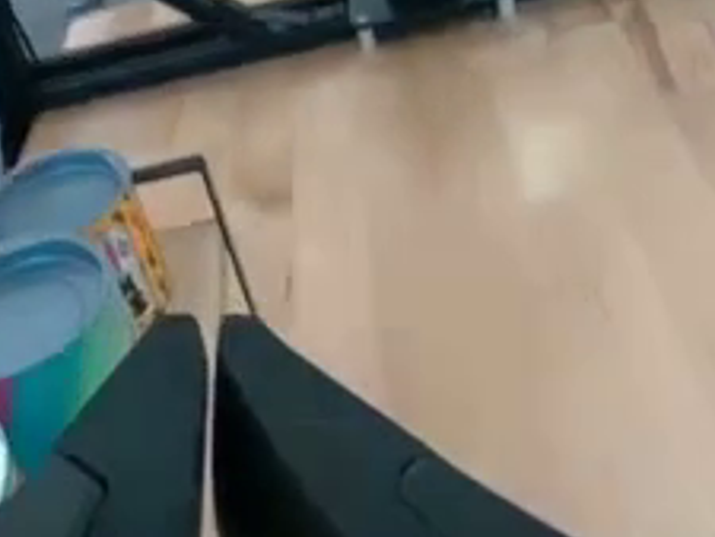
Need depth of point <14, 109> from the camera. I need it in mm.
844
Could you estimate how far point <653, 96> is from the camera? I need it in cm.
68.8
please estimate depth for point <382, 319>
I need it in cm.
59.0
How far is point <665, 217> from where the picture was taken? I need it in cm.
60.6
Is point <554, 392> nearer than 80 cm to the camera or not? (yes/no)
yes
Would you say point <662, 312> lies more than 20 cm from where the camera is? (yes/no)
yes
